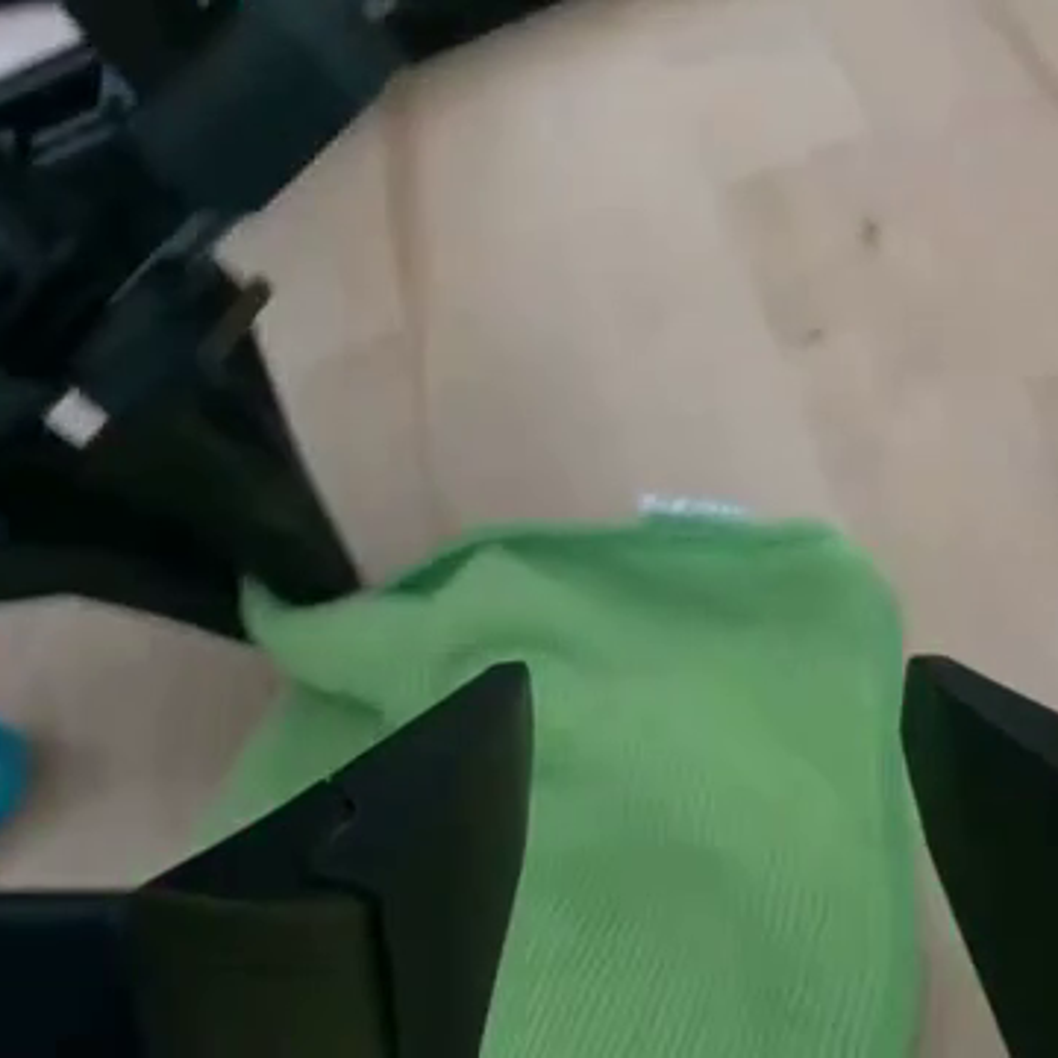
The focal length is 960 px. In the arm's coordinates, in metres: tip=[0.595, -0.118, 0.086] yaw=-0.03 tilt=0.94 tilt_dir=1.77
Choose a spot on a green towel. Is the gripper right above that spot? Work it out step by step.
Green towel: at (715, 900)
Where the gripper would land: (812, 851)
Offset right in the picture ≈ -0.019 m
Offset up in the picture ≈ -0.009 m
Picture right, in the arm's axes = (cos(yaw), sin(yaw)) = (cos(-0.03), sin(-0.03)) = (1.000, -0.030)
Picture up, in the arm's axes = (-sin(yaw), cos(yaw)) = (0.030, 1.000)
Move = offset right · picture right + offset up · picture up = -0.019 · (1.000, -0.030) + (-0.009) · (0.030, 1.000) = (-0.019, -0.008) m
New position = tip + move = (0.595, -0.118) + (-0.019, -0.008) = (0.576, -0.126) m
Length of the move = √((-0.019)² + (-0.008)²) = 0.021 m
Lined up (within 0.02 m)? 0.021 ≥ 0.02, so no
